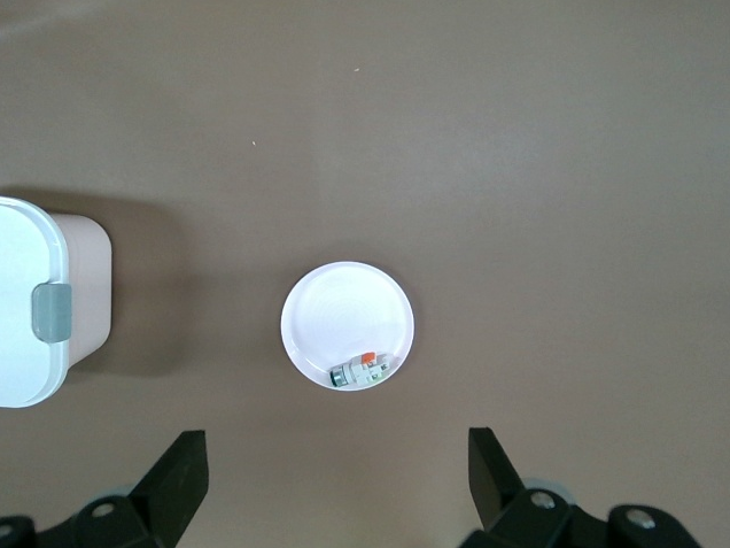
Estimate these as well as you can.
farther object (the point at (677, 54) | the point at (96, 415)): The point at (96, 415).
depth reading for the point at (603, 499): 657mm.
true distance the point at (165, 172) to the point at (677, 54): 692mm.
the point at (28, 105) distance from lens: 601mm.
deeper object, the point at (443, 197) vs the point at (574, 518): The point at (443, 197).
depth reading for the point at (165, 172): 608mm.
measured distance the point at (28, 105) to the point at (574, 518): 767mm.
